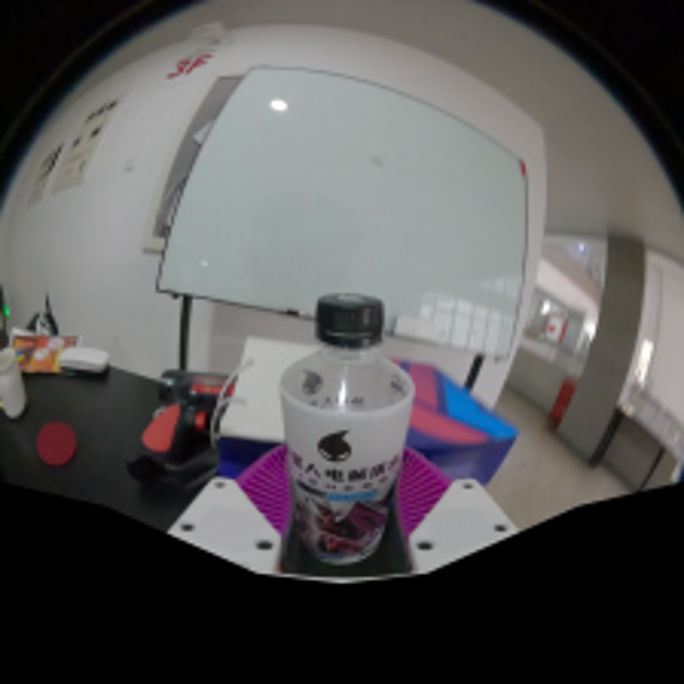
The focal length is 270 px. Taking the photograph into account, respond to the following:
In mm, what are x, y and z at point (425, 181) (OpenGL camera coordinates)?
(264, 504, -706)

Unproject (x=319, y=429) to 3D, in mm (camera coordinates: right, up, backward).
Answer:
(-8, -32, -93)

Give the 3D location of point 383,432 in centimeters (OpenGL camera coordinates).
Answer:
(1.5, -3.4, -9.5)

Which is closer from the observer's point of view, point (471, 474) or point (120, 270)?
point (471, 474)

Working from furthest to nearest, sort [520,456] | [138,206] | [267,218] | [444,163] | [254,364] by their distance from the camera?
[520,456], [138,206], [444,163], [267,218], [254,364]

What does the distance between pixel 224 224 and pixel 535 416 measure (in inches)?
158.79

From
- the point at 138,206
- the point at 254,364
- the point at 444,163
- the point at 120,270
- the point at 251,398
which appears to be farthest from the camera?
the point at 120,270

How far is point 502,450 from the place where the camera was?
0.32 m

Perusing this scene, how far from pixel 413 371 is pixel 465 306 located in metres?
0.44

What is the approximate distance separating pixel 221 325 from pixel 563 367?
15.255ft

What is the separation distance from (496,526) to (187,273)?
2.568 ft

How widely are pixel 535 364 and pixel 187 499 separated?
16.071ft

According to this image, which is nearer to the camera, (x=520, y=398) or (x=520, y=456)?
(x=520, y=456)

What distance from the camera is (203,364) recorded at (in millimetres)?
1118

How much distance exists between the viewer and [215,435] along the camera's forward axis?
30.0cm

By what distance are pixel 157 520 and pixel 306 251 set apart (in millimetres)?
675

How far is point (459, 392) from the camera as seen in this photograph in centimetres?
44.0

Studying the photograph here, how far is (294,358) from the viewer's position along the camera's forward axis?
0.45m

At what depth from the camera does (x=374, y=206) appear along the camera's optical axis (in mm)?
693

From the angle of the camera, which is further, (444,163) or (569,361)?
(569,361)

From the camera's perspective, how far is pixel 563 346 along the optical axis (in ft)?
10.76

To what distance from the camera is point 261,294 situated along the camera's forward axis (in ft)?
2.25

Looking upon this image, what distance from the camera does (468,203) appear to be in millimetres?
749
